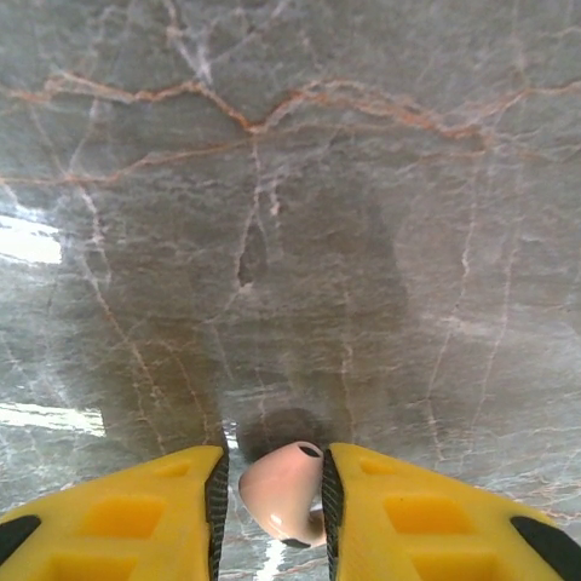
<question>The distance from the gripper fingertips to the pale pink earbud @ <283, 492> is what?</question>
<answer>Roughly 8mm.</answer>
